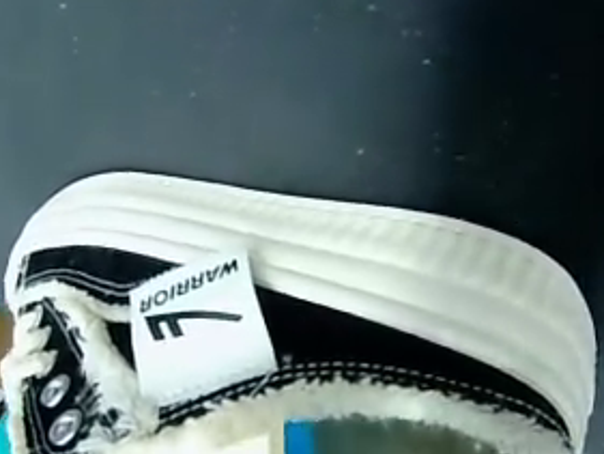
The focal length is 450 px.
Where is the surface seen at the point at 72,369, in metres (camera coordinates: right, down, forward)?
(-0.066, 0.037, 0.112)

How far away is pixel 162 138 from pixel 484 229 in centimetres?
10.3

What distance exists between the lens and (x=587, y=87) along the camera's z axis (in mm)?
75

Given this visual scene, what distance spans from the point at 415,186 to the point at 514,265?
0.031 m

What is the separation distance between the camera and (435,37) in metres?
0.086

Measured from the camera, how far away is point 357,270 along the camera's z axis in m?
0.101

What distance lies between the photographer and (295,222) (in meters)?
0.120

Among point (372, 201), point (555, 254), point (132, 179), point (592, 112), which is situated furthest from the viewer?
point (132, 179)

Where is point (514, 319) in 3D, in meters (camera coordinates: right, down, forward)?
(0.044, 0.017, 0.085)

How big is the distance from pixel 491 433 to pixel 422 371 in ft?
0.063

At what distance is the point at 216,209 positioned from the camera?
0.133 metres

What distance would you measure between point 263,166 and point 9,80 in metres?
0.128

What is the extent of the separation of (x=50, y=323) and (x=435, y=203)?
0.121m

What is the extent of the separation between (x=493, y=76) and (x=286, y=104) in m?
0.052

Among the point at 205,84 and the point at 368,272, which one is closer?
the point at 368,272

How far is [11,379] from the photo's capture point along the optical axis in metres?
0.118

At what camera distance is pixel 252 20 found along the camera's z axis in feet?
0.338

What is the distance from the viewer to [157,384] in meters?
0.096

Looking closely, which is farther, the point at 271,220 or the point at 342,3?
the point at 271,220

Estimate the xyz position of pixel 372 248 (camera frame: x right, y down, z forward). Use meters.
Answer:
(0.016, 0.005, 0.105)

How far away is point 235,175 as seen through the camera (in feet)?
0.458

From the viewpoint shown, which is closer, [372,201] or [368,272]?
[368,272]

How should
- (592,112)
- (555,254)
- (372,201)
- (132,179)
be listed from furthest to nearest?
1. (132,179)
2. (372,201)
3. (555,254)
4. (592,112)
